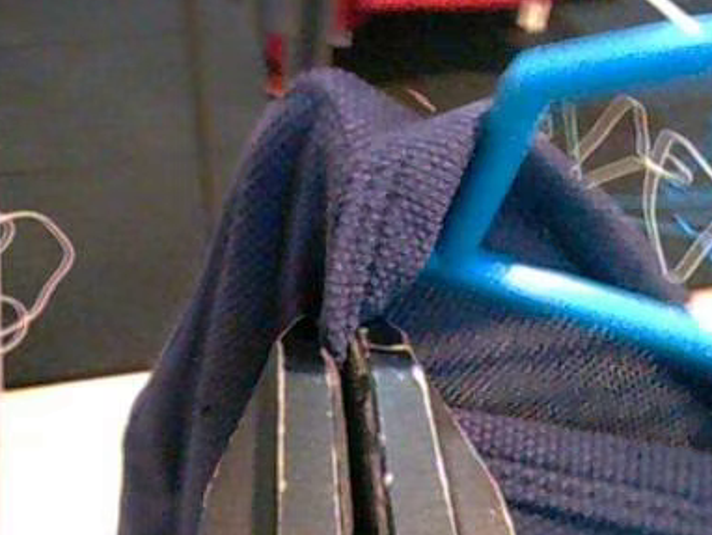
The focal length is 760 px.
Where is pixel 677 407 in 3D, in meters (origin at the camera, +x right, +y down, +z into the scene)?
(0.046, 0.020, 0.113)

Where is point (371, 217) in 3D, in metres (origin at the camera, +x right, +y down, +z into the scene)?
(0.002, -0.006, 0.092)

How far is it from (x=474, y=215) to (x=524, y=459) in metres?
0.033

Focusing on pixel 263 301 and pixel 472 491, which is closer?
pixel 472 491

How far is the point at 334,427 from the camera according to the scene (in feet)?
0.255

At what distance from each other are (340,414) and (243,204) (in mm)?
41

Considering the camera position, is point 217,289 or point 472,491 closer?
point 472,491

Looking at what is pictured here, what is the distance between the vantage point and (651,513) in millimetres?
100

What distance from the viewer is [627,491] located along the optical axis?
10.0cm

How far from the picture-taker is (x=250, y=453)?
0.075 m

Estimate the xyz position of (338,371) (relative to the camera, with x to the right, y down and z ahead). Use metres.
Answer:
(-0.002, 0.011, 0.085)

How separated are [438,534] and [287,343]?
2.8cm

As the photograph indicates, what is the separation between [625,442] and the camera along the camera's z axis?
0.103 m

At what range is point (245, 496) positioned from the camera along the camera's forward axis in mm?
71

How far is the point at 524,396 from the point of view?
0.111m

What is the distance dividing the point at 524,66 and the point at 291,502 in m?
0.059

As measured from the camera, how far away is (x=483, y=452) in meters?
0.102

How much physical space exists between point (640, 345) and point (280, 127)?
5.8 centimetres

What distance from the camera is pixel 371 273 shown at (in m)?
0.092

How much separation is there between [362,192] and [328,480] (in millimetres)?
35
